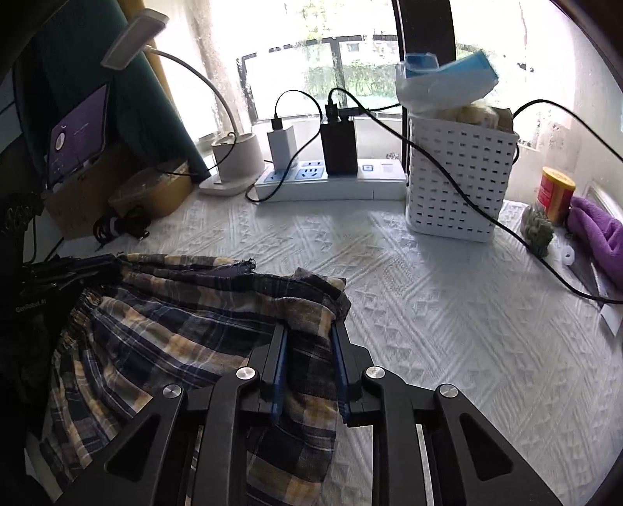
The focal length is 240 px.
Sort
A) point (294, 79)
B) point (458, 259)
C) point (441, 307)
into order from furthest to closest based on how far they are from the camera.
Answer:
1. point (294, 79)
2. point (458, 259)
3. point (441, 307)

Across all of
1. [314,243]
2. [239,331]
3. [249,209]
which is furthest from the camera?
[249,209]

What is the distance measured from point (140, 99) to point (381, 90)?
66.41 inches

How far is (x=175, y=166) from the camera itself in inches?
13.01

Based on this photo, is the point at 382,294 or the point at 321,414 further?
the point at 382,294

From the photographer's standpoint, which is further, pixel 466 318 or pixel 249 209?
pixel 249 209

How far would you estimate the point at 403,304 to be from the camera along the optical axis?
0.169m

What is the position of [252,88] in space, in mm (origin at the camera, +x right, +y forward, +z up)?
(-462, 1529, 1452)

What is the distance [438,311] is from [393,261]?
61 millimetres

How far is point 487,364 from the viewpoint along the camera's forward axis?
0.119 meters

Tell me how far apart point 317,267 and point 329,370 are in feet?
0.382

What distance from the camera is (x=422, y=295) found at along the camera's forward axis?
0.170m

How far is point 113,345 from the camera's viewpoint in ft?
0.404

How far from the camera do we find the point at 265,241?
247mm

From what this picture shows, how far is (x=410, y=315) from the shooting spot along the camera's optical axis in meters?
0.161

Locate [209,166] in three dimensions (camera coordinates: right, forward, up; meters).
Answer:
(-0.182, 0.383, 0.182)

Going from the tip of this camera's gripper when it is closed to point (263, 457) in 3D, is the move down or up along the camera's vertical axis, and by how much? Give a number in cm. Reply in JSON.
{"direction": "down", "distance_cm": 5.5}

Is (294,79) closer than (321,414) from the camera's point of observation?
No

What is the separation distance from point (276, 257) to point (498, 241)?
9.05 inches

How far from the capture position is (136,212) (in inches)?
11.98

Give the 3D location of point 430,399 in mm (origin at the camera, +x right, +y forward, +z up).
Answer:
(41, 64, -45)

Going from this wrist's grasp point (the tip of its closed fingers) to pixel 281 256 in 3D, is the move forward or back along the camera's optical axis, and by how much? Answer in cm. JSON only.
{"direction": "forward", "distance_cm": 9.8}

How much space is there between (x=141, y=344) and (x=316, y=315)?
0.119m

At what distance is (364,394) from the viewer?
0.071 metres

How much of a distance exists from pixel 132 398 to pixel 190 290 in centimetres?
8.7

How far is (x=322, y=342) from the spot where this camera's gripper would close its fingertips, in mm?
23

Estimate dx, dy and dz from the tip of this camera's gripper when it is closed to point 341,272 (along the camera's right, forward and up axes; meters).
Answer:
(0.026, 0.072, 0.031)
